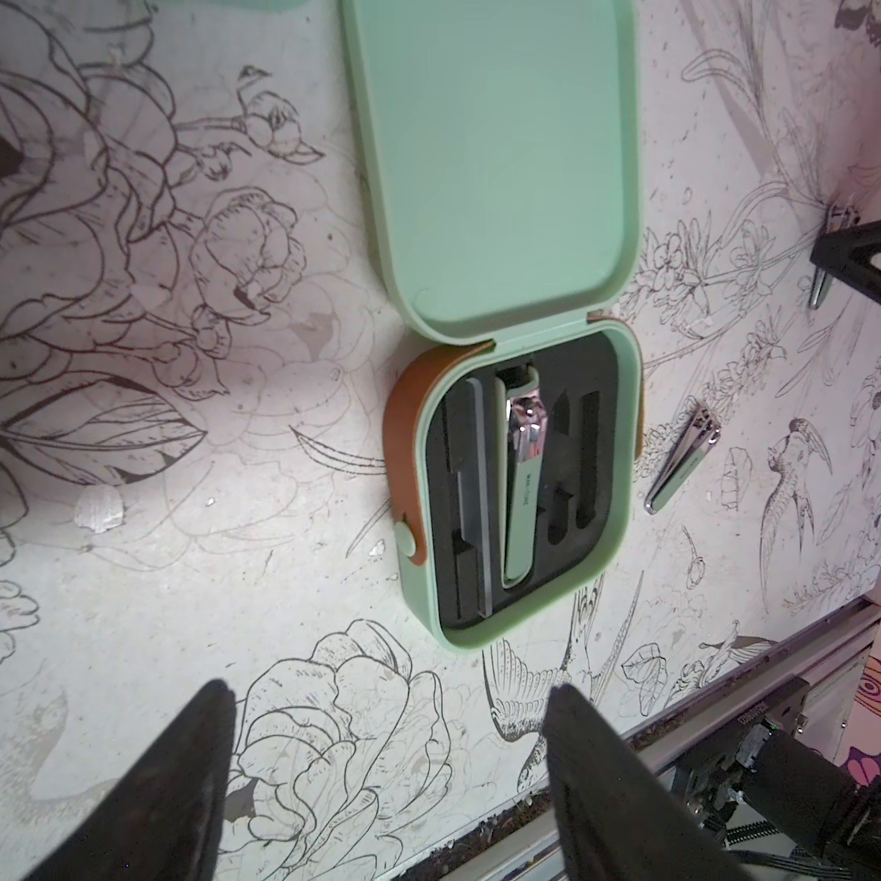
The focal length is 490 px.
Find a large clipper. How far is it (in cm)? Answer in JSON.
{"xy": [526, 473], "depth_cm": 18.0}
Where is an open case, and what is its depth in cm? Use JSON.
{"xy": [498, 152], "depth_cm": 15.7}
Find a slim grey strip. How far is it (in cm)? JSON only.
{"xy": [483, 495], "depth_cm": 17.3}
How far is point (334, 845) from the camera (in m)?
0.201
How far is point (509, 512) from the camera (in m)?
0.183
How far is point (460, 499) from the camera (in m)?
0.170
